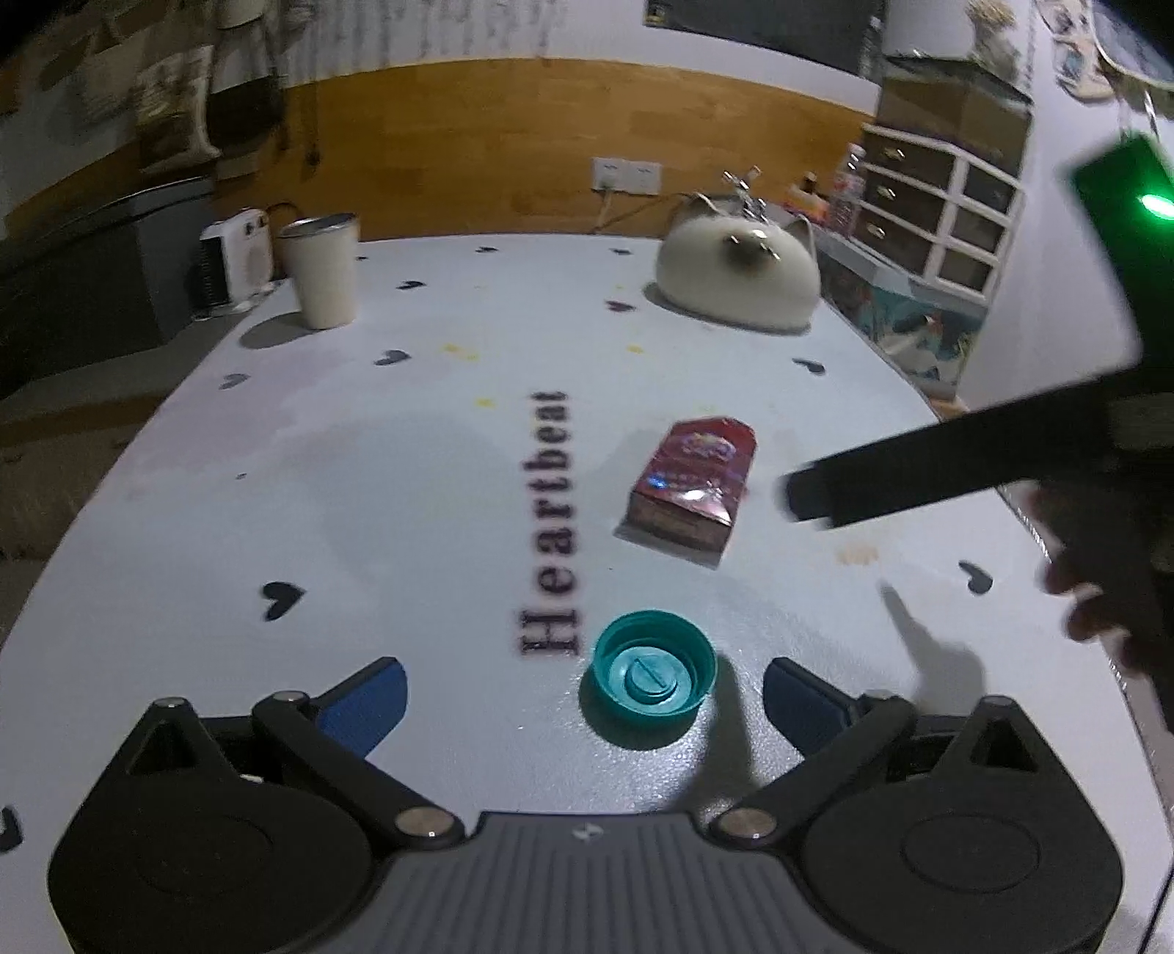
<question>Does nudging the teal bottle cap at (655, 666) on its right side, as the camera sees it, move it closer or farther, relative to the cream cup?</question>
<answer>closer</answer>
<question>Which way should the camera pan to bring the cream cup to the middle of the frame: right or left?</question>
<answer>left</answer>
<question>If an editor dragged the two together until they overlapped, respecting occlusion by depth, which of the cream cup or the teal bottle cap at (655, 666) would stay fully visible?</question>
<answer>the teal bottle cap</answer>
